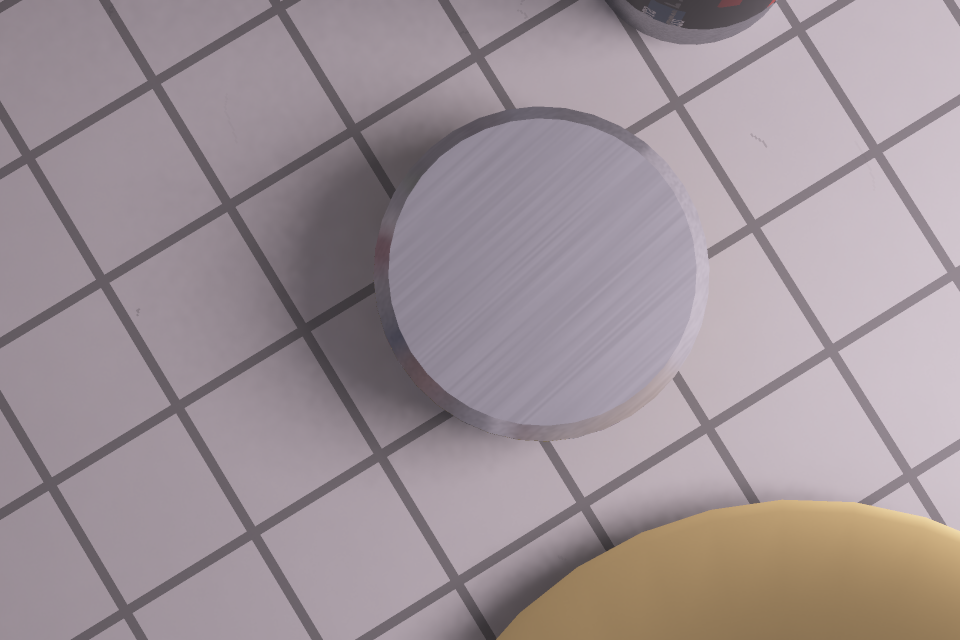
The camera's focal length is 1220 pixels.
> Say whether point (384, 375) is located less than 160 mm from the camera that shot this.
No.
> Is it more than 680 mm from the camera to point (906, 251)?
No.
> Give me the depth of the can at pixel (541, 273). (in millimetres)
Around 305 mm.
> Calculate the distance from the can at pixel (541, 273) to point (518, 162). (in millimetres)
approx 28 mm
